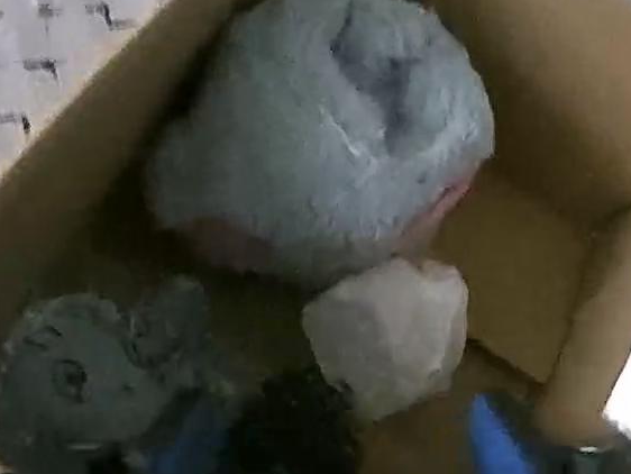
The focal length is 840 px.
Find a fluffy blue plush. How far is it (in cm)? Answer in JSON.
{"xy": [321, 121], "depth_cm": 19.8}
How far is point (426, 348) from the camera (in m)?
0.22
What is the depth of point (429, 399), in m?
0.25
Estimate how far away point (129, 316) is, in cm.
20.9
